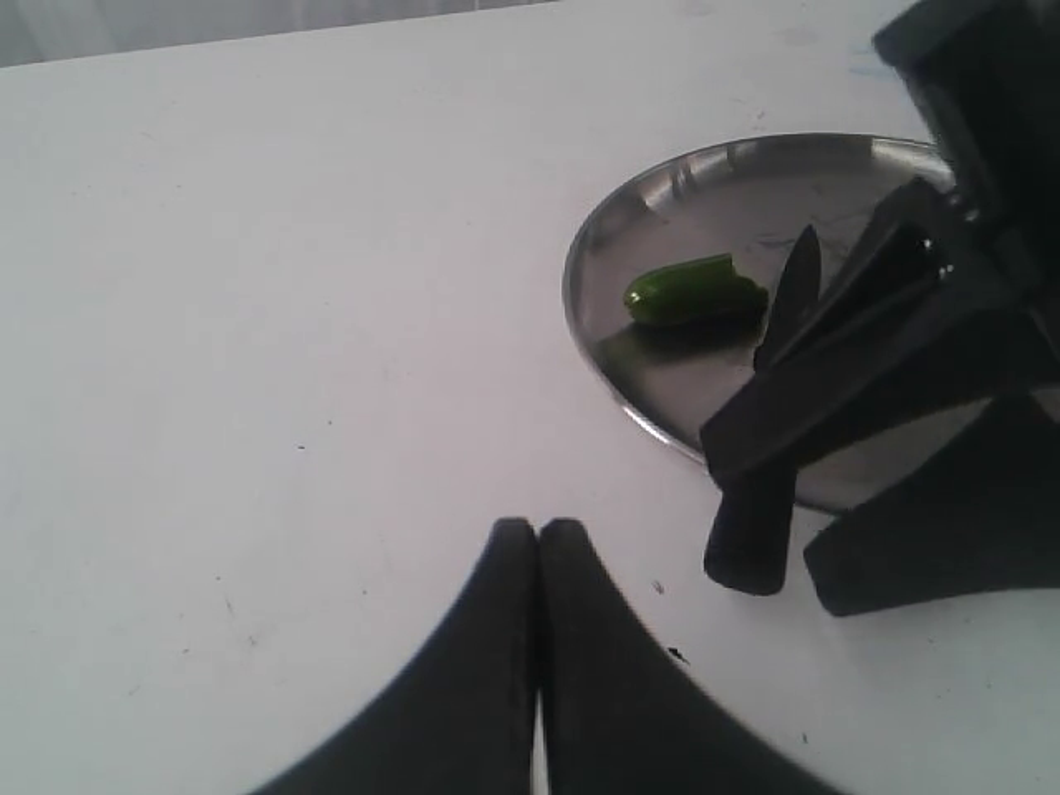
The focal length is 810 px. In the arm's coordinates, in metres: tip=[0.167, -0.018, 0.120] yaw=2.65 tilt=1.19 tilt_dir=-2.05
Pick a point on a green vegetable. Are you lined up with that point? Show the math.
Green vegetable: at (696, 295)
Going straight down, the gripper lands: below the image
Error right in the image: about 0.067 m
Error up in the image: about 0.207 m
Image right, in the arm's axes = (cos(yaw), sin(yaw)) = (cos(2.65), sin(2.65)) = (-0.882, 0.472)
Image up, in the arm's axes = (-sin(yaw), cos(yaw)) = (-0.472, -0.882)
Move = error right * image right + error up * image up = 0.067 * (-0.882, 0.472) + 0.207 * (-0.472, -0.882) = (-0.157, -0.151) m
New position = tip + move = (0.167, -0.018) + (-0.157, -0.151) = (0.010, -0.169) m
Length of the move = sqrt((-0.157)^2 + (-0.151)^2) = 0.218 m
Lined up (within 0.02 m)? 0.218 >= 0.02, so no
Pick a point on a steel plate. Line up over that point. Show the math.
Steel plate: at (713, 191)
Going straight down, the gripper lands: below the image
Error right in the image: about 0.093 m
Error up in the image: about 0.313 m
Image right, in the arm's axes = (cos(yaw), sin(yaw)) = (cos(2.65), sin(2.65)) = (-0.882, 0.472)
Image up, in the arm's axes = (-sin(yaw), cos(yaw)) = (-0.472, -0.882)
Move = error right * image right + error up * image up = 0.093 * (-0.882, 0.472) + 0.313 * (-0.472, -0.882) = (-0.230, -0.232) m
New position = tip + move = (0.167, -0.018) + (-0.230, -0.232) = (-0.063, -0.250) m
Length of the move = sqrt((-0.230)^2 + (-0.232)^2) = 0.327 m
Lined up before moving (within 0.02 m)? 0.327 >= 0.02, so no
